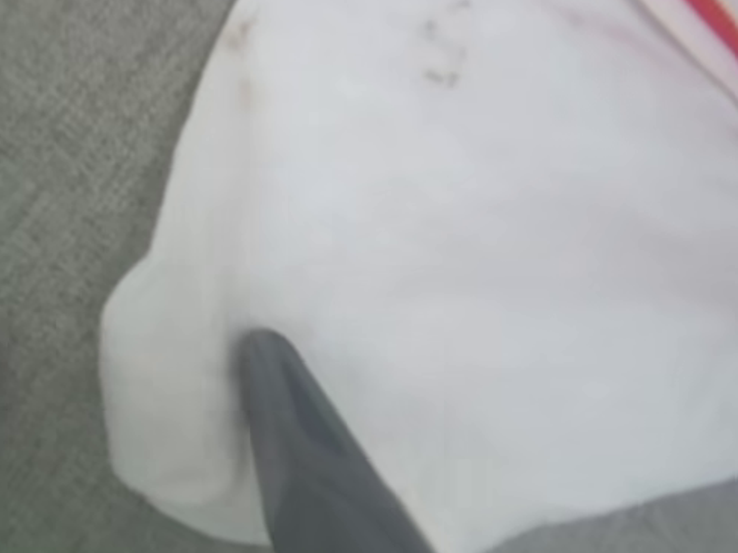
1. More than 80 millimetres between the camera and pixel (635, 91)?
Yes
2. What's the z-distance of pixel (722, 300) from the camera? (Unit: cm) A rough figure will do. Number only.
15
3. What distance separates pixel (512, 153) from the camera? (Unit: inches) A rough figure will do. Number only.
5
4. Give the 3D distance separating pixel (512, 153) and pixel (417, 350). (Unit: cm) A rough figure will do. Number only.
3
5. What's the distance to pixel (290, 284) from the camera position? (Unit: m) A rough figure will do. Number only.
0.11
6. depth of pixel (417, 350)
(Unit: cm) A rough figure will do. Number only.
12
